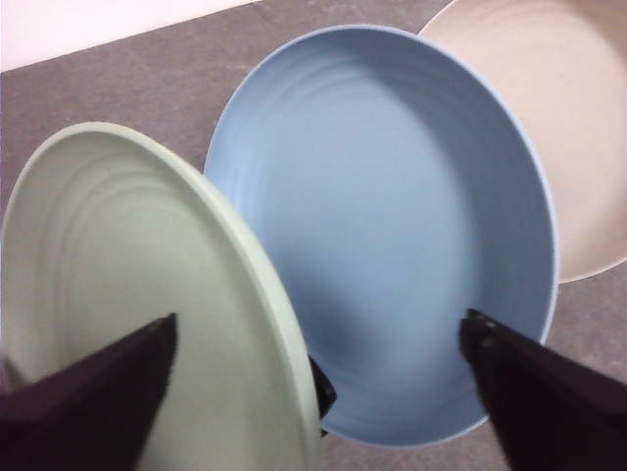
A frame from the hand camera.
(1) Say whether the beige plate seen at column 120, row 239 is left of the gripper. Return a boolean.
Solution: True
(2) vertical distance from gripper axis to the beige plate seen at column 120, row 239 (gripper frame) in millimetres?
Solution: Up 3 mm
